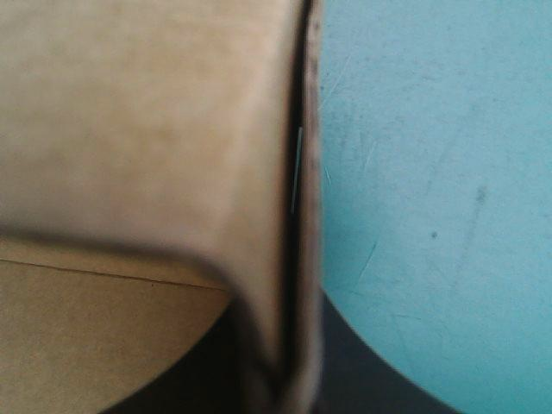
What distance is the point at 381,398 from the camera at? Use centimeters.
6.3cm
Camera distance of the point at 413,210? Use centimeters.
27.5cm
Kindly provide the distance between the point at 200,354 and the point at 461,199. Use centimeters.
23.7cm
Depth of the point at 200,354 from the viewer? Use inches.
3.0in
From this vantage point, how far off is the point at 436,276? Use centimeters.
27.3cm
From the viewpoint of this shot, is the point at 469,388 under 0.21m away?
no
